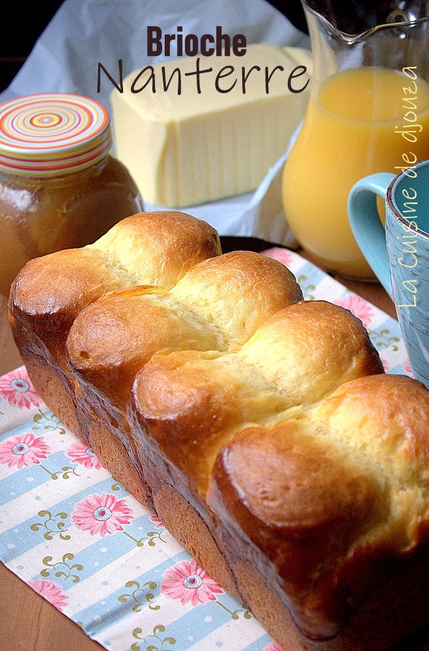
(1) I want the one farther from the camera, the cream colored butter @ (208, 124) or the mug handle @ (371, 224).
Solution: cream colored butter
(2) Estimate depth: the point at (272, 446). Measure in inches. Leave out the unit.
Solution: 15.6
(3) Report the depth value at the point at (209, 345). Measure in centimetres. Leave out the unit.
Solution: 44.6
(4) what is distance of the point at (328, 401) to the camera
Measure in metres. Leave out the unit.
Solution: 0.417
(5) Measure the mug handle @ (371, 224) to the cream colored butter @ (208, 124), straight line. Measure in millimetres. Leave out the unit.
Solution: 186
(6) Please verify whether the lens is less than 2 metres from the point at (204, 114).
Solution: Yes
